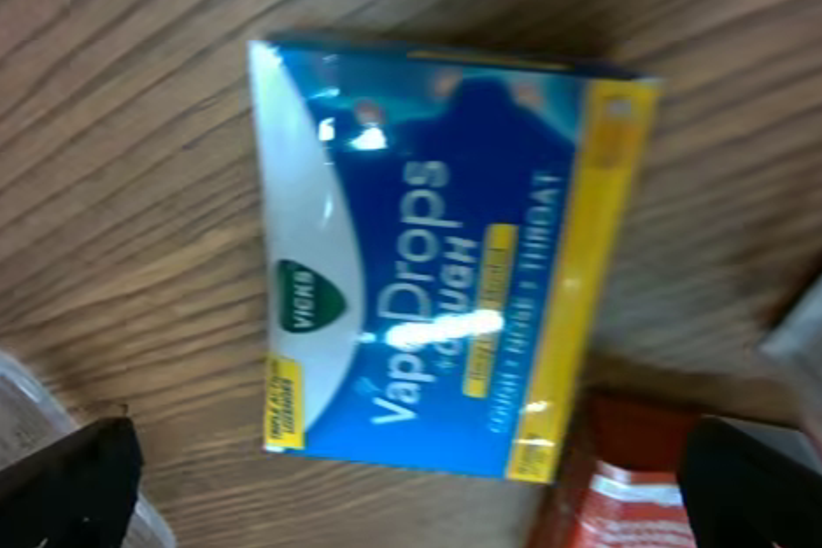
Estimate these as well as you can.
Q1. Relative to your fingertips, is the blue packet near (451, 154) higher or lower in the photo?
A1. higher

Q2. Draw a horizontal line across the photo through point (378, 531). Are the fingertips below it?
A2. no

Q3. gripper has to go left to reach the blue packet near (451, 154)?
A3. no

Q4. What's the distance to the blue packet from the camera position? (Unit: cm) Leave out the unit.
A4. 11.8

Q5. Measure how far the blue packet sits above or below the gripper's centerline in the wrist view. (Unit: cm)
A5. 3.8 up

